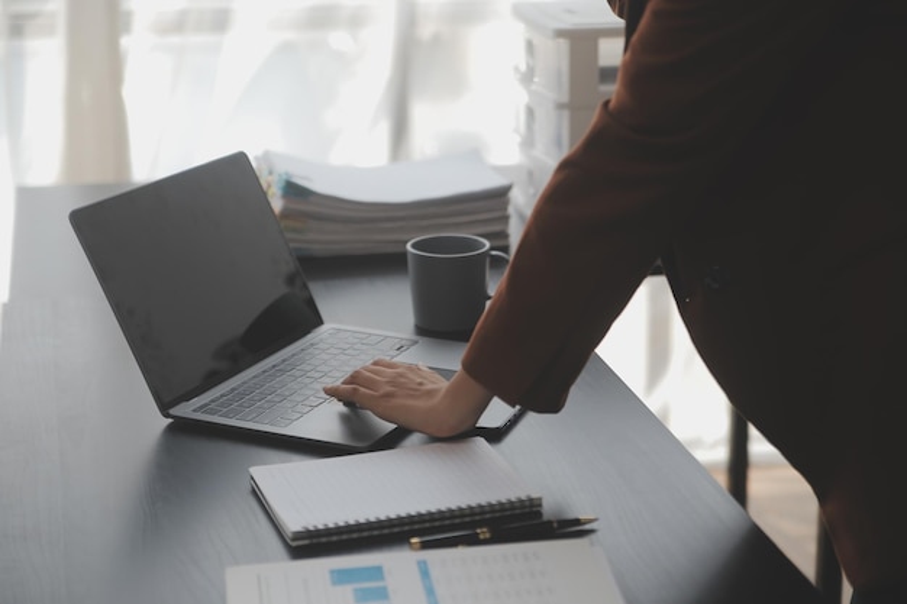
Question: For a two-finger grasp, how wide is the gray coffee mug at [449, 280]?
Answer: It's about 0.09 metres across.

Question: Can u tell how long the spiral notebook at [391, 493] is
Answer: It measures roughly 0.21 metres.

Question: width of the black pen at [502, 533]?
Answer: I'd say 0.01 metres.

